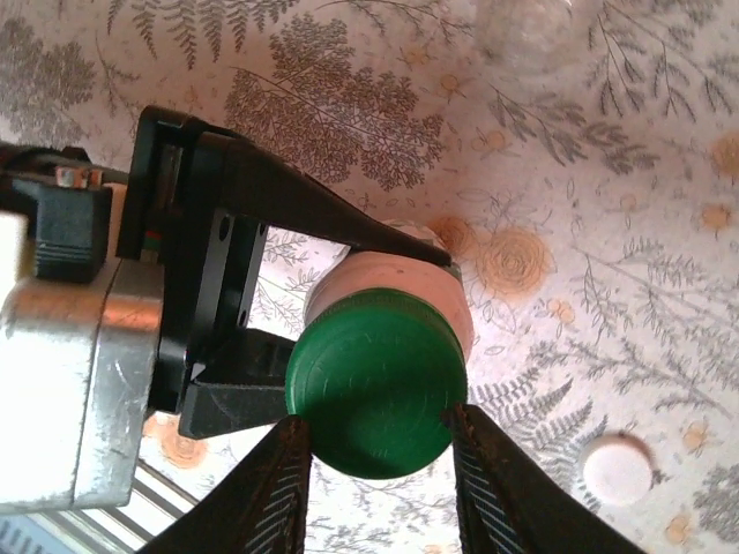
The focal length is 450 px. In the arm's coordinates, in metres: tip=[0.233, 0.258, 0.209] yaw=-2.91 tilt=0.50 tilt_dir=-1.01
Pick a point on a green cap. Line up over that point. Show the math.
Green cap: at (375, 369)
Where the gripper would land: (380, 431)
Offset right in the image ≈ -0.001 m
Offset up in the image ≈ 0.015 m
Image right, in the arm's axes = (cos(yaw), sin(yaw)) = (cos(-2.91), sin(-2.91)) = (-0.973, -0.230)
Image up, in the arm's axes = (-sin(yaw), cos(yaw)) = (0.230, -0.973)
Move = offset right × image right + offset up × image up = -0.001 × (-0.973, -0.230) + 0.015 × (0.230, -0.973) = (0.004, -0.014) m
New position = tip + move = (0.233, 0.258) + (0.004, -0.014) = (0.237, 0.244) m
Length of the move = √(0.004² + (-0.014)²) = 0.015 m
Lined up already (within 0.02 m)? 0.015 < 0.02, so yes
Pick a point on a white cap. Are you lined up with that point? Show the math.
White cap: at (617, 468)
Where the gripper would land: (380, 431)
Offset right in the image ≈ 0.112 m
Offset up in the image ≈ -0.086 m
Image right, in the arm's axes = (cos(yaw), sin(yaw)) = (cos(-2.91), sin(-2.91)) = (-0.973, -0.230)
Image up, in the arm's axes = (-sin(yaw), cos(yaw)) = (0.230, -0.973)
Move = offset right × image right + offset up × image up = 0.112 × (-0.973, -0.230) + (-0.086) × (0.230, -0.973) = (-0.129, 0.058) m
New position = tip + move = (0.233, 0.258) + (-0.129, 0.058) = (0.104, 0.316) m
Length of the move = √((-0.129)² + 0.058²) = 0.141 m
Lined up (within 0.02 m)? 0.141 ≥ 0.02, so no
